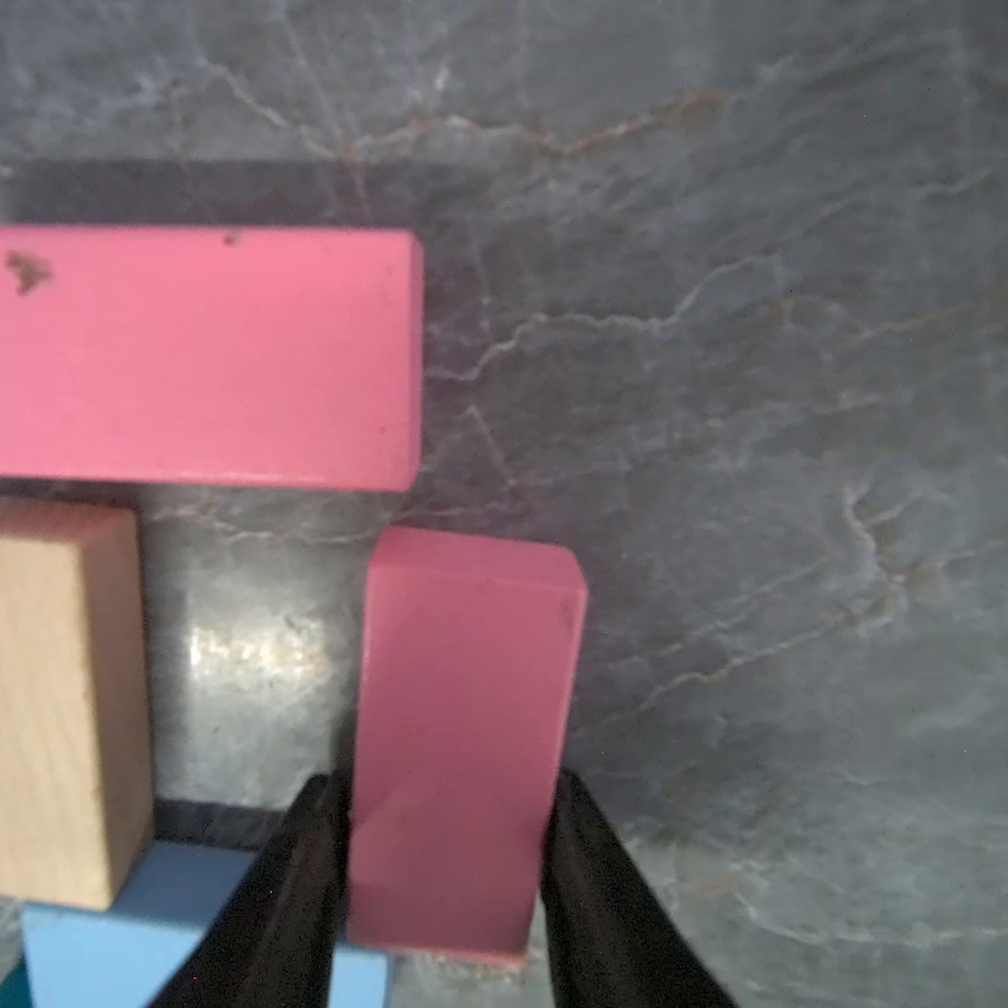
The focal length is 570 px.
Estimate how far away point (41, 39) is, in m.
0.07
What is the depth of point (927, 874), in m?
0.10
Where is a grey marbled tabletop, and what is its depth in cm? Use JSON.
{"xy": [847, 523], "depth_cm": 8.3}
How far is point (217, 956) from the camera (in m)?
0.06
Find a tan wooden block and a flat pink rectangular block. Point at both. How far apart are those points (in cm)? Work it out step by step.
Tan wooden block: pixel (10, 699), depth ≈ 8.2 cm
Flat pink rectangular block: pixel (469, 662), depth ≈ 7.6 cm
Difference in the image plane ≈ 6.7 cm
Depth difference = 8.2 - 7.6 = 0.6 cm
Straight-line distance = sqrt(difference in the image plane^2 + depth difference^2) = sqrt(6.7^2 + 0.6^2) = 6.7 cm
